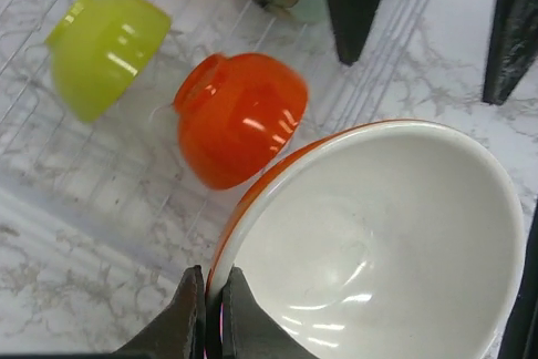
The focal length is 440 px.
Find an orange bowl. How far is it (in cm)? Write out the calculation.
Position in the image: (240, 104)
Endpoints: (187, 160), (283, 64)
Span in the image = √((283 − 187)² + (160 − 64)²) = 136 px
Real span ≈ 9.7 cm
Distance = focal length × real span ÷ span in the image = 440 × 9.7 ÷ 136 = 31.4 cm
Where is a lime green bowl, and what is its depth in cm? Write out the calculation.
Position in the image: (107, 37)
Endpoints: (62, 19), (135, 76)
Span in the image = √((135 − 62)² + (76 − 19)²) = 93 px
Real span ≈ 7.0 cm
Distance = focal length × real span ÷ span in the image = 440 × 7.0 ÷ 93 = 33.1 cm
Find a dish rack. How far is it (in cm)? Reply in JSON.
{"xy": [115, 176], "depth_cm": 39.9}
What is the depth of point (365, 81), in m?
0.428
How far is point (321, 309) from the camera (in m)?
0.174
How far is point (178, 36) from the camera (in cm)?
43.7
